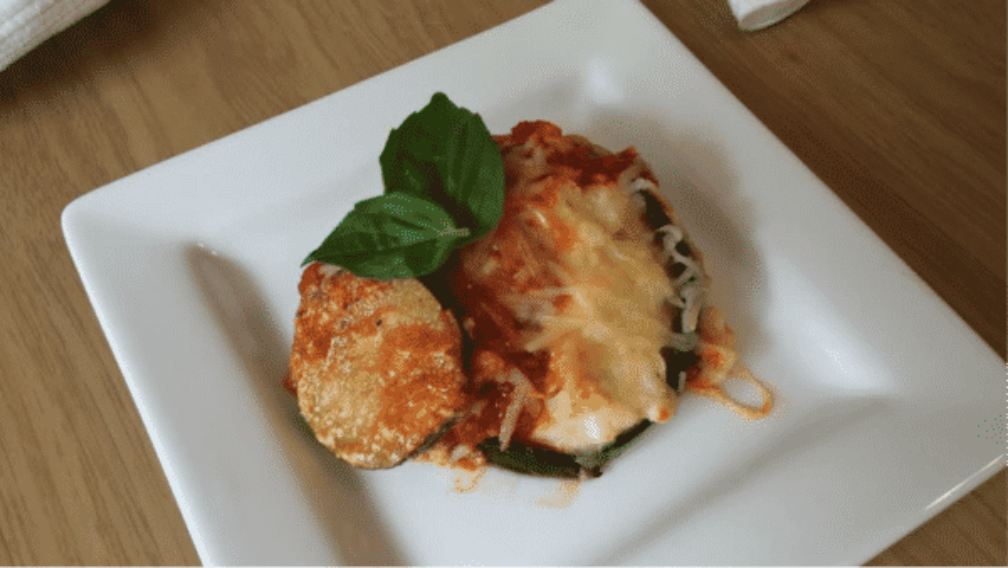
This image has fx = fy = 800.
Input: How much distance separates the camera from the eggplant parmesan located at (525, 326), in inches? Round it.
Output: That's 11 in.
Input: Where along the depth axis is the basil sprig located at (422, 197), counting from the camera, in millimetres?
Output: The depth is 282 mm.
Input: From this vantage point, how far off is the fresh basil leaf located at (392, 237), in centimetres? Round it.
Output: 28 cm or so.
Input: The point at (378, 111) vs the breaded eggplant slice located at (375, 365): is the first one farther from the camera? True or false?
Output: true
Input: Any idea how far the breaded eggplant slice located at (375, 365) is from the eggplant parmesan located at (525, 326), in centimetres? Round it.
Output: roughly 5 cm
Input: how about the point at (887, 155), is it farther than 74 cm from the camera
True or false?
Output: false
